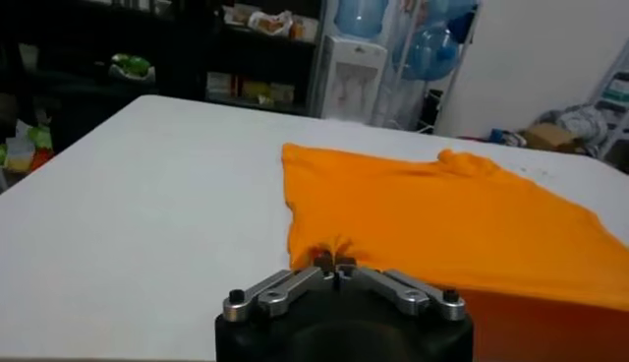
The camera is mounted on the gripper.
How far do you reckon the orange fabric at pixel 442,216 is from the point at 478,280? 13.3 cm
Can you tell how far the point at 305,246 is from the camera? 36.2 cm
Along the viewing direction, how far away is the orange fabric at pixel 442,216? 47.5 cm
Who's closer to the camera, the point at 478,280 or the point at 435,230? The point at 478,280
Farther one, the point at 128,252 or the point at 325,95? The point at 325,95
